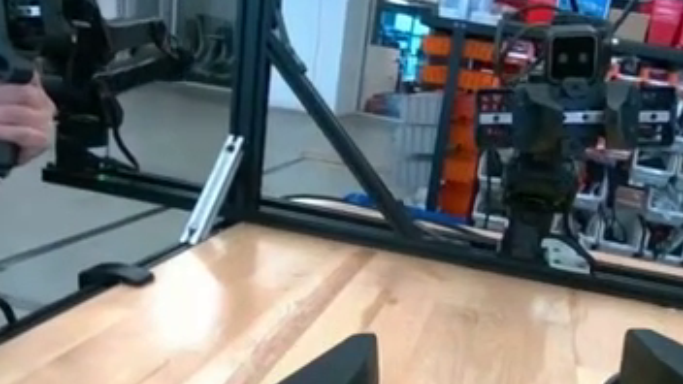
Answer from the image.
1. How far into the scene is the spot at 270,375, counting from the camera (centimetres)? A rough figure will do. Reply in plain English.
Somewhere near 46 centimetres.
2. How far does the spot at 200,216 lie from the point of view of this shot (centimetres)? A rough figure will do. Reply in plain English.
Maybe 74 centimetres.
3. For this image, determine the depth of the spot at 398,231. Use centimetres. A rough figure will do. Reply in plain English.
78 centimetres or so.
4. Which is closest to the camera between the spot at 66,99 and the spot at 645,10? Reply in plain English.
It's the spot at 66,99.
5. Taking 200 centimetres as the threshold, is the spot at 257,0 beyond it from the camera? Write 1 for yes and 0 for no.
0
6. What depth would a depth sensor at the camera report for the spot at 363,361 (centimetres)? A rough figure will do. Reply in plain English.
9 centimetres from the camera.
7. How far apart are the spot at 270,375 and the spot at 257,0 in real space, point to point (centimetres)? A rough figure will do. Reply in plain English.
46 centimetres
